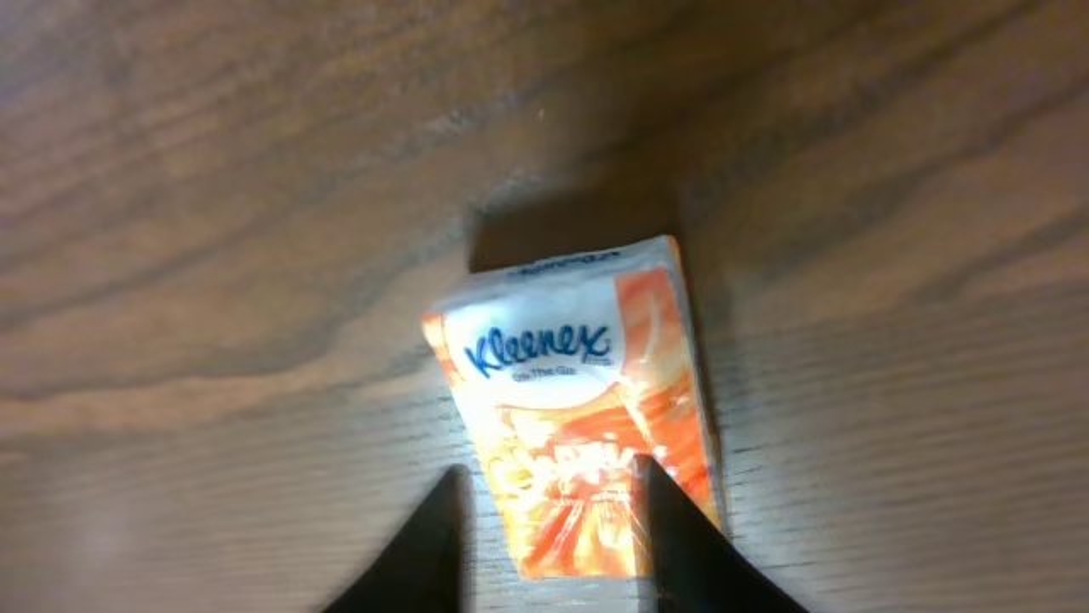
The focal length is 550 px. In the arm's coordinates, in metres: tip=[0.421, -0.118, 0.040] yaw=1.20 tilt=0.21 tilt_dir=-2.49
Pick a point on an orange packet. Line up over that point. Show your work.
Orange packet: pixel (557, 334)
Spot straight below the gripper: (558, 438)
Gap right in the picture ≈ -0.001 m
Gap up in the picture ≈ 0.023 m
Picture right, in the arm's axes = (cos(yaw), sin(yaw)) = (cos(1.20), sin(1.20)) = (0.362, 0.932)
Picture up, in the arm's axes = (-sin(yaw), cos(yaw)) = (-0.932, 0.362)
Move = gap right × picture right + gap up × picture up = -0.001 × (0.362, 0.932) + 0.023 × (-0.932, 0.362) = (-0.022, 0.007) m
Target = tip + move = (0.421, -0.118) + (-0.022, 0.007) = (0.399, -0.111) m
Distance to move = √((-0.022)² + 0.007²) = 0.023 m
Lined up before the move (within 0.02 m)? 0.023 ≥ 0.02, so no
